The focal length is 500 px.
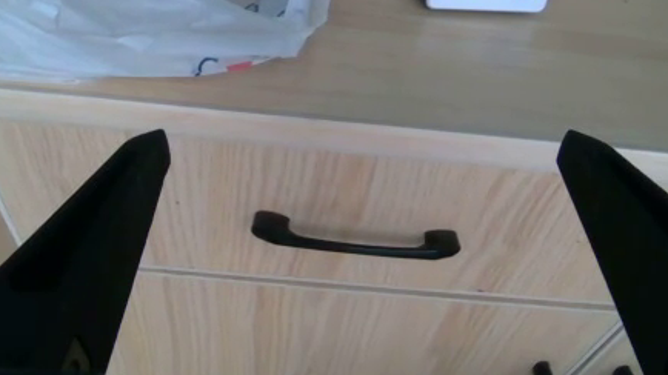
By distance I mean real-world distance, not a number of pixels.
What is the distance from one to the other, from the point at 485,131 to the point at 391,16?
117mm

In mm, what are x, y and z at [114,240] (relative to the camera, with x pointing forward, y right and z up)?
(97, -41, -10)

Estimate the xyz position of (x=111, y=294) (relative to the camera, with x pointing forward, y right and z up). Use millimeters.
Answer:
(97, -42, -20)

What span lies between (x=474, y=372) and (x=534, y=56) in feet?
0.803

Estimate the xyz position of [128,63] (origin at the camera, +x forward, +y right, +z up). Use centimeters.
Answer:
(21.5, -8.7, 5.3)

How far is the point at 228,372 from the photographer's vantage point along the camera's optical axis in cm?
41.4

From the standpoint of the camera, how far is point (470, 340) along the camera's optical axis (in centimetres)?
36.7

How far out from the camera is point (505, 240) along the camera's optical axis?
288mm

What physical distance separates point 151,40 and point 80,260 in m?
0.153

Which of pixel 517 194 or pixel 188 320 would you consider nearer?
pixel 517 194

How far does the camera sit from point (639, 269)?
0.318ft

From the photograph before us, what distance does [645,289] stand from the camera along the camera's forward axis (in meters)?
0.095

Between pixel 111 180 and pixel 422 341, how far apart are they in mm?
309

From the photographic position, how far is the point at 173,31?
22.1 cm

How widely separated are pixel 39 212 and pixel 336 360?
9.13 inches

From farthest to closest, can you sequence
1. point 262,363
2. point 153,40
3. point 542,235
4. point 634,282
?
point 262,363 > point 542,235 > point 153,40 > point 634,282

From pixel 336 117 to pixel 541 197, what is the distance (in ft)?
0.374

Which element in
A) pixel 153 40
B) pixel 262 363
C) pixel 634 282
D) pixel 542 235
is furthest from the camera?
pixel 262 363

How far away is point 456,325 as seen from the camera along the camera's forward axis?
0.353 meters

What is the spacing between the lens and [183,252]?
30.1cm

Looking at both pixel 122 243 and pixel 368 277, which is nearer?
pixel 122 243

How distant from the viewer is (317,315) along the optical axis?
34.7 cm
